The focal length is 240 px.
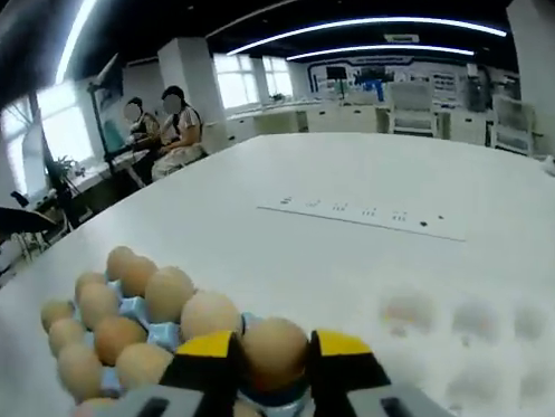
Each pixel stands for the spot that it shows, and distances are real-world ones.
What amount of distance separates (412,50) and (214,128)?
5.518 metres

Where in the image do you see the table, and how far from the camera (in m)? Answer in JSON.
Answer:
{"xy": [361, 259], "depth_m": 0.212}

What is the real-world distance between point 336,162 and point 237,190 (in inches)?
8.88

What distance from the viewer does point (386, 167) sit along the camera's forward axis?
1.432 ft

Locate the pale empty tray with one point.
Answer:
[495,321]

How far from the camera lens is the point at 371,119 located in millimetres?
2087

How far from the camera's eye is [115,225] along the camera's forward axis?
0.401 m

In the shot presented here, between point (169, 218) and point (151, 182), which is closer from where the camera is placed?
point (169, 218)

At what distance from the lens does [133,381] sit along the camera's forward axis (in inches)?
3.04

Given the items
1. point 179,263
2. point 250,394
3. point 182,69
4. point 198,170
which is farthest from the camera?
point 182,69

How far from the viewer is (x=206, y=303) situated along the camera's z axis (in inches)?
5.00

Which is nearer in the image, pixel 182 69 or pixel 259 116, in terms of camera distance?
pixel 259 116

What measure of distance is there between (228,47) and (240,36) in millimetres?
583

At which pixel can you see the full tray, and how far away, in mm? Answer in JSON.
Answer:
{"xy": [165, 332], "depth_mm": 122}

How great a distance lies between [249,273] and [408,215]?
0.207 meters

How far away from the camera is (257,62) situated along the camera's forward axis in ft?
17.981

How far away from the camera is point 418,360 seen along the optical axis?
0.109m

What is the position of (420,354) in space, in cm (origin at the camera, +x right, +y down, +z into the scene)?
(9.7, 9.6, 11.2)

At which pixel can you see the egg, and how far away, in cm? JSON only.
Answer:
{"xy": [274, 351], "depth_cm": 9.1}

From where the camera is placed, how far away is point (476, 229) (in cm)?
21.0

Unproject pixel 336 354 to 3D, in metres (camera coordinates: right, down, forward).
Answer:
(0.023, 0.055, 0.075)
